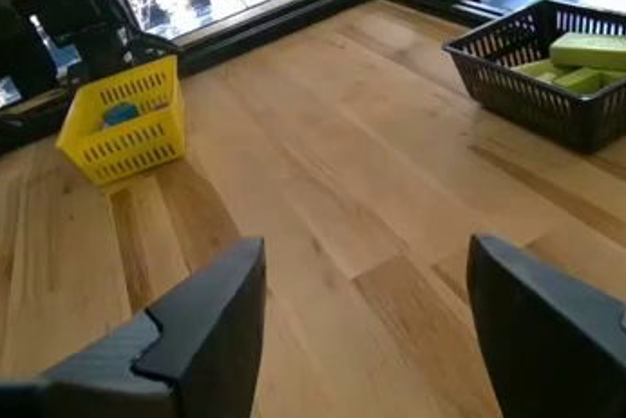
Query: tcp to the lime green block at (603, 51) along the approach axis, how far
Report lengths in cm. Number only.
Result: 32.3
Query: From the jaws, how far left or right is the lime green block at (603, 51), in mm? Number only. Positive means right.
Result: 190
